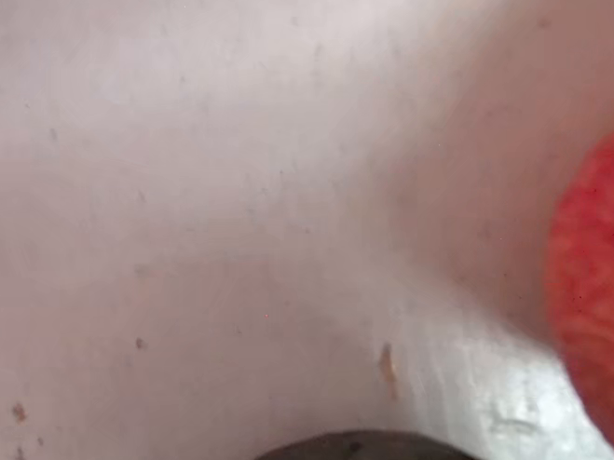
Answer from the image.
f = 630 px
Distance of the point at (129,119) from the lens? 96 millimetres.
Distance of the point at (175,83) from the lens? 96 millimetres.
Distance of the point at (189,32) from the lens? 94 millimetres.
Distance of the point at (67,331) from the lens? 102 millimetres.
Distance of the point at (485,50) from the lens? 96 millimetres.
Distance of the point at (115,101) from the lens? 96 millimetres.
